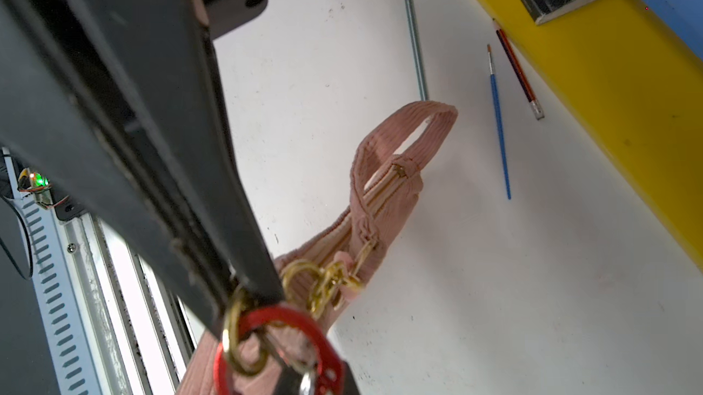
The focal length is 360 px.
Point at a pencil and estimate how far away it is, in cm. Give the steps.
Pixel: (501, 35)
Edges: (496, 23), (541, 118)
Size in pixels = √((541 - 496)² + (118 - 23)²) = 105 px
True size ≈ 11.0 cm
Depth = focal length · true size / size in pixels = 360 · 11.0 / 105 = 37.7 cm
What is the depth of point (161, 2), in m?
0.060
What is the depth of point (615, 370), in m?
0.321
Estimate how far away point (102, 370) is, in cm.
37.3
